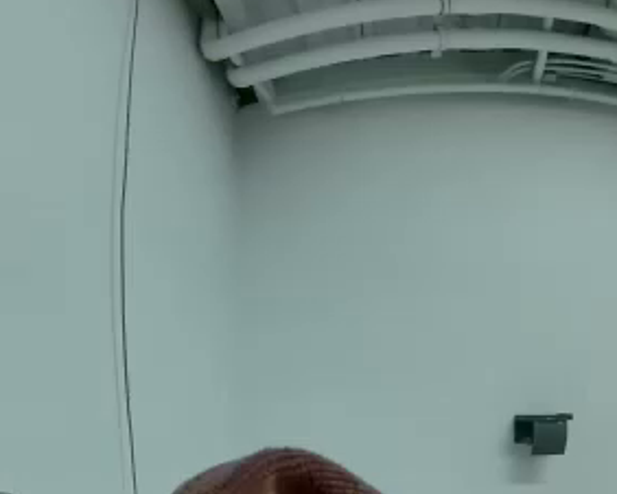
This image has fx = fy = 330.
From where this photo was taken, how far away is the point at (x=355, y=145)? About 5.4ft
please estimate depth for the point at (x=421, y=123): About 5.4ft
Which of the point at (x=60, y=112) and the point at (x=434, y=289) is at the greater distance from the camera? The point at (x=434, y=289)
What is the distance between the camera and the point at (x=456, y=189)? About 4.9ft
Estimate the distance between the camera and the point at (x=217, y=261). About 4.1ft
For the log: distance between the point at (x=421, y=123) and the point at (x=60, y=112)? About 4.9ft
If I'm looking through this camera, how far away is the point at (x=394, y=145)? About 5.3ft
